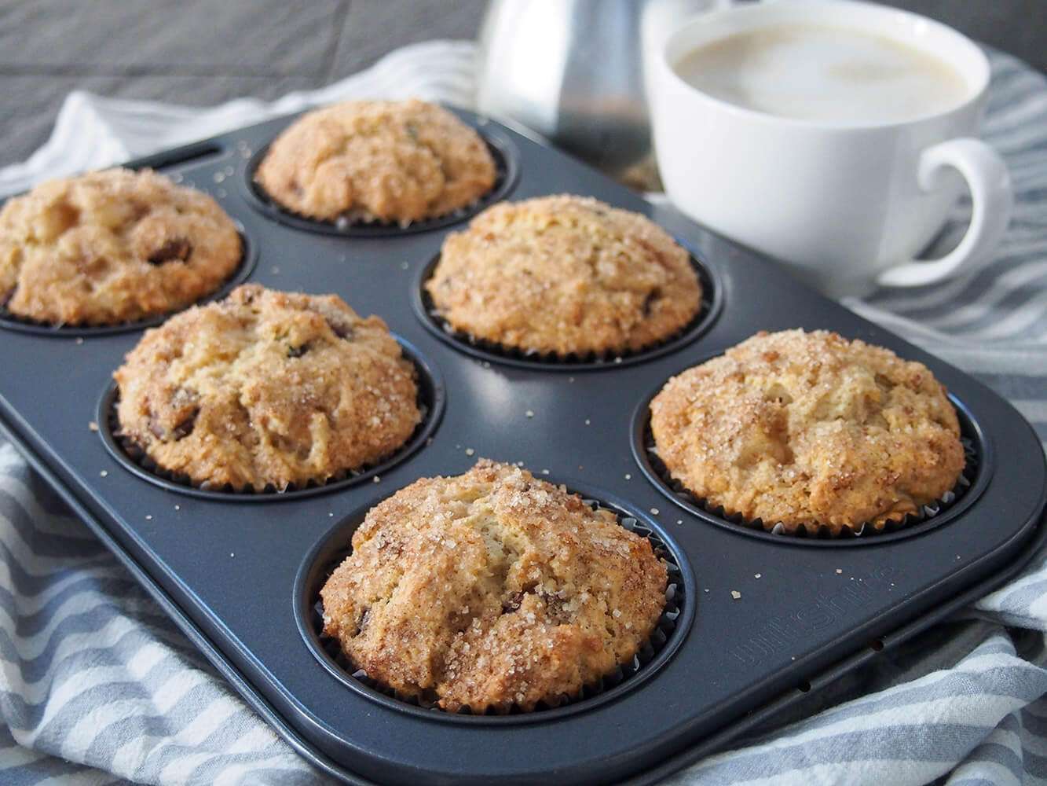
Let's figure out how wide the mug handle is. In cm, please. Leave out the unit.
2.5

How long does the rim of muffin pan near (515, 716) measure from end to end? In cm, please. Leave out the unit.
7.7

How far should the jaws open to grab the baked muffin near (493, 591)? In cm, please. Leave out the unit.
6.7

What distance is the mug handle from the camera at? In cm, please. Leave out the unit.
45.2

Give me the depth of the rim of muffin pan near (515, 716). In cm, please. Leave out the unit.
33.7

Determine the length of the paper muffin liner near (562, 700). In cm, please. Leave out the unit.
6.9

